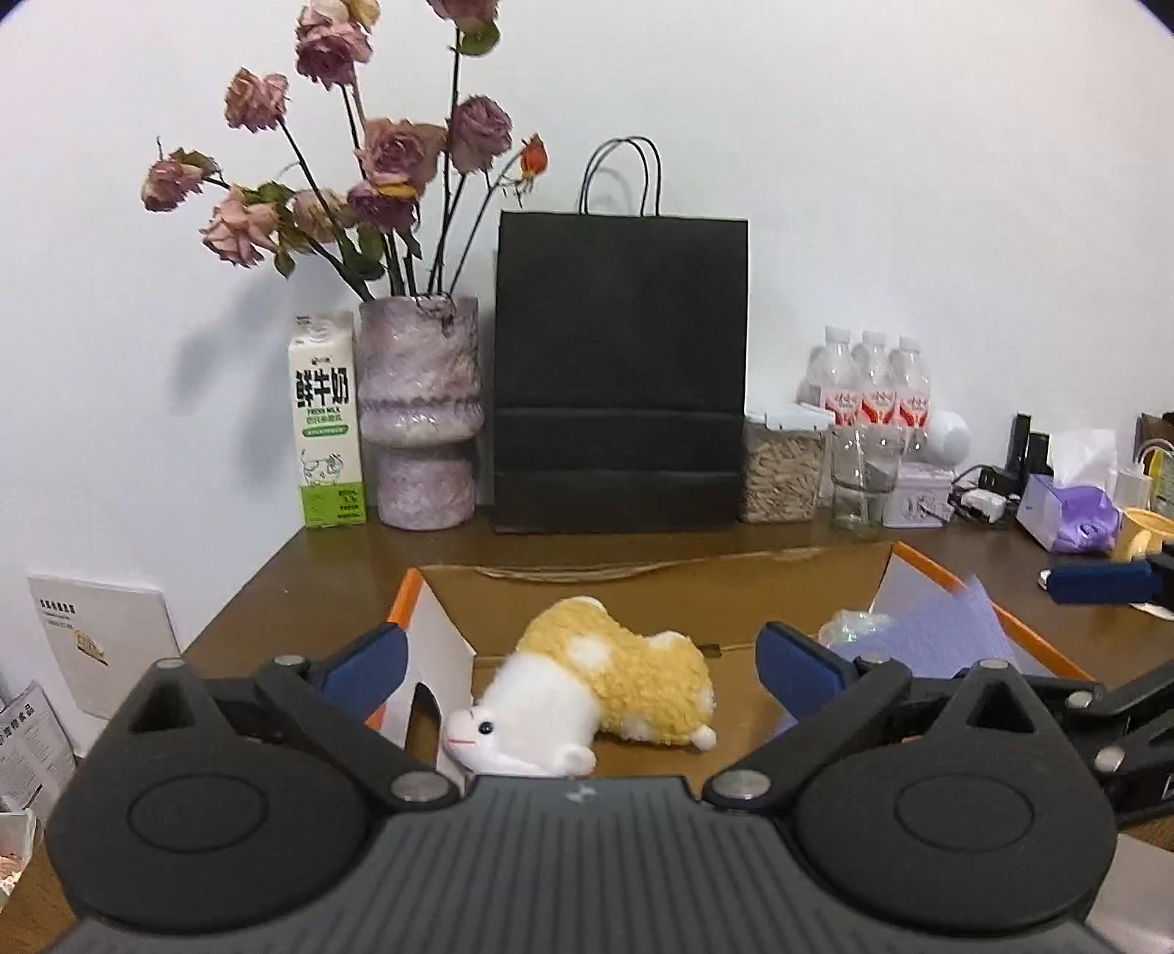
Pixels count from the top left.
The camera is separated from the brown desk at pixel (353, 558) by 49 cm.
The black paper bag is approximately 25 cm in width.
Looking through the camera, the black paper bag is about 53 cm away.
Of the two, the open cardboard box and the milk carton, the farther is the milk carton.
